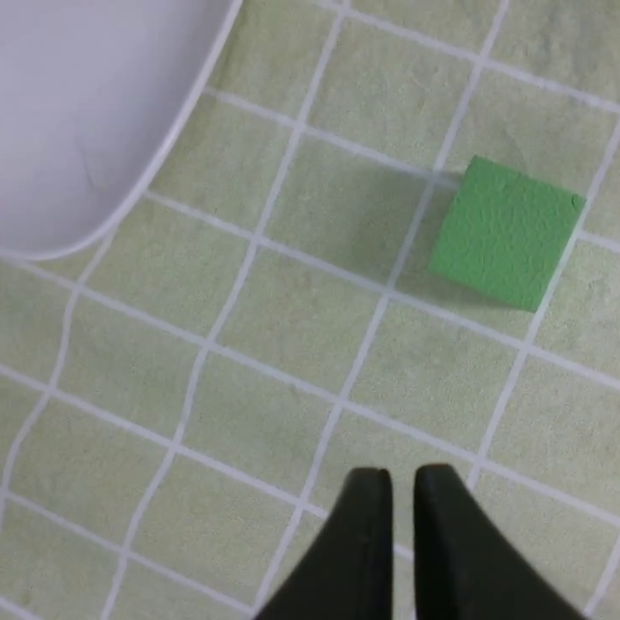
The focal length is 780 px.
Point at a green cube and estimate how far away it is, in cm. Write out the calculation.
Pixel: (511, 218)
Edge pixels: (480, 291), (528, 178)
Size in pixels = sqrt((528 - 480)^2 + (291 - 178)^2) = 123 px
Actual size: about 3.4 cm
Distance = focal length * actual size / size in pixels = 780 * 3.4 / 123 = 21.6 cm
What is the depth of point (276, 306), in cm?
26.5
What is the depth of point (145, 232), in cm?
27.2
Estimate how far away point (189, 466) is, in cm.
27.0
